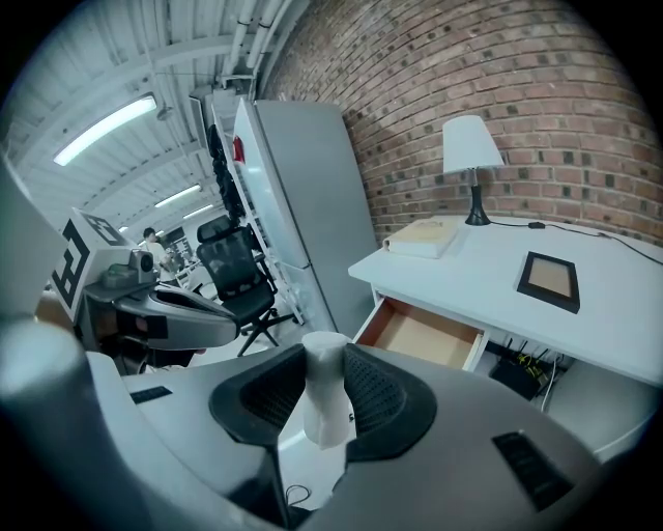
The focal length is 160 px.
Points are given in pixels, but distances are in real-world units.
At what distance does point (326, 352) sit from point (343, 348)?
0.040 feet

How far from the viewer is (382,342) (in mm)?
482

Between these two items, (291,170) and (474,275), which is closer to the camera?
(474,275)

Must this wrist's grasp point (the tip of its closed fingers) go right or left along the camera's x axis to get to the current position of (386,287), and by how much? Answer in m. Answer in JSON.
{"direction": "right", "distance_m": 0.132}

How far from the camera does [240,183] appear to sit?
36.92 inches

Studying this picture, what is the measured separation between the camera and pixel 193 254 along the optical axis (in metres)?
4.257

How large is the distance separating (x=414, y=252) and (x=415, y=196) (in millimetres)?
528

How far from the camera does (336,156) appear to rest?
75.0cm

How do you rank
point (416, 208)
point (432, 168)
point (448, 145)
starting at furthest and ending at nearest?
point (416, 208), point (432, 168), point (448, 145)

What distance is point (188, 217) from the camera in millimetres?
3865

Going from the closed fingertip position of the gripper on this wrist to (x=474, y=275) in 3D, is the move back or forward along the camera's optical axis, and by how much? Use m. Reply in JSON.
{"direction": "forward", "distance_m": 0.137}

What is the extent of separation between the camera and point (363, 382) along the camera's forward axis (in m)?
0.081

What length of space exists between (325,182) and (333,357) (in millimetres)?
810

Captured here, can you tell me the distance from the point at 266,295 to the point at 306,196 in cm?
81.0

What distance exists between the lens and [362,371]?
8.3cm

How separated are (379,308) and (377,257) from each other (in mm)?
161

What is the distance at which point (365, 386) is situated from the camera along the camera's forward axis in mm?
78

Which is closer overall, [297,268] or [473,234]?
[473,234]

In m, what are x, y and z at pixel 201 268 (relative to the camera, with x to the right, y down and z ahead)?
(-1.766, 0.036, 1.803)

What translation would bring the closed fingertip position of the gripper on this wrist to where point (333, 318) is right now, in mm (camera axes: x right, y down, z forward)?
(25, 272, 816)

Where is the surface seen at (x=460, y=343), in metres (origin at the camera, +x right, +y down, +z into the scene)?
(0.357, 0.215, 0.329)

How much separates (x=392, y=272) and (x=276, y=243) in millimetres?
780

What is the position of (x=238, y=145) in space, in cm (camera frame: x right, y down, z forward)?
(-47.7, -62.6, 63.3)

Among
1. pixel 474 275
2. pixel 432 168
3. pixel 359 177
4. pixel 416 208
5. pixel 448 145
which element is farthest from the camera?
pixel 359 177

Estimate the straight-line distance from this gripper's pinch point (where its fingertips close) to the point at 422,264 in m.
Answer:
0.333

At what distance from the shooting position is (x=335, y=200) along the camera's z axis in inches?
31.25
